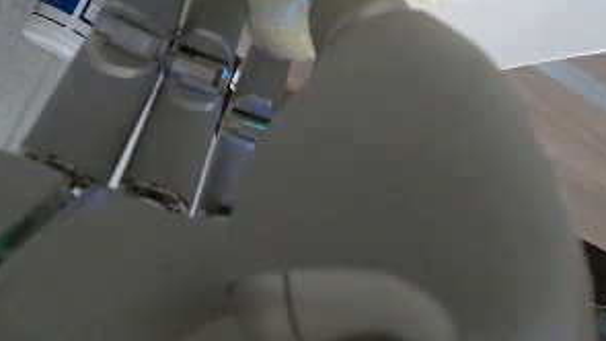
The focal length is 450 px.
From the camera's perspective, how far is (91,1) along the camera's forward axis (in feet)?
2.085

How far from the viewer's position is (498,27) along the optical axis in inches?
6.35

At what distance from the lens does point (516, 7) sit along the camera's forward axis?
0.149m

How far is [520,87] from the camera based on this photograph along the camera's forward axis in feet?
0.787

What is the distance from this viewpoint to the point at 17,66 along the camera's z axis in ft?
3.526
